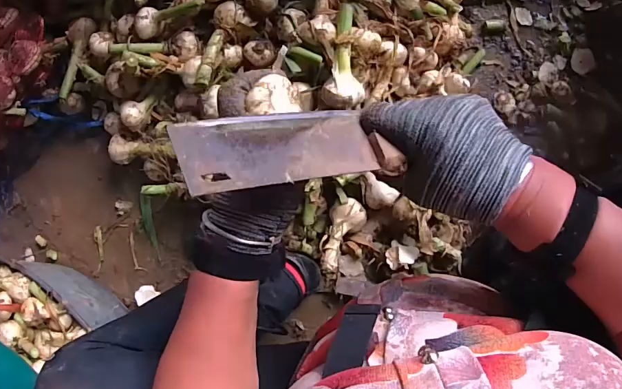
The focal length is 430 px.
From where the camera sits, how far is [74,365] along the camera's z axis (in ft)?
1.135

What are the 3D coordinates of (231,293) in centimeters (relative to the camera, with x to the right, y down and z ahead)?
(-5.9, 7.3, 30.5)

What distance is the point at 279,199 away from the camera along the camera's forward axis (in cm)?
30.0

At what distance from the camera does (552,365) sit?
206 mm

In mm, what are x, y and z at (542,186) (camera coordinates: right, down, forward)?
(163, -9, 266)

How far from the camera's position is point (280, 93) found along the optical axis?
0.297m

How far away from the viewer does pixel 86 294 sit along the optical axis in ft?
2.164

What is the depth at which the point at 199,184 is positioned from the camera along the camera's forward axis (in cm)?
22.9

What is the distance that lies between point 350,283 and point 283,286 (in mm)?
134

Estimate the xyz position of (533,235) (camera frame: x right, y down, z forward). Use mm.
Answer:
(157, 26, 268)

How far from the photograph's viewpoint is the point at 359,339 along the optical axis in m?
0.316

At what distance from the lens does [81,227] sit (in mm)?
759

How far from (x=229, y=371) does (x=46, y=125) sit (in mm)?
681

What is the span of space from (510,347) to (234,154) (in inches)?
8.20

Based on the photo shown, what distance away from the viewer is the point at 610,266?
9.16 inches
